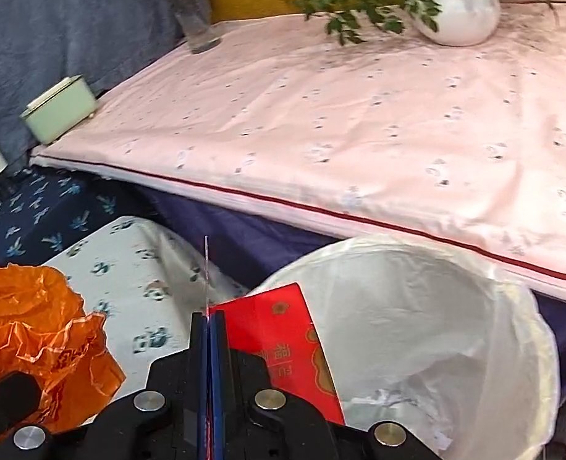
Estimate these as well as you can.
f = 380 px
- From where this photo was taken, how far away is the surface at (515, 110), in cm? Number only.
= 35.5
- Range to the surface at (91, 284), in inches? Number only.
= 16.3
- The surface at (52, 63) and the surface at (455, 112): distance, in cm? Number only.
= 103.2
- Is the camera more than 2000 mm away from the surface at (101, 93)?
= no
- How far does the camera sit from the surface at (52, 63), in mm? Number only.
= 875
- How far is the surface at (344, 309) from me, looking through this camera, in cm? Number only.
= 35.4
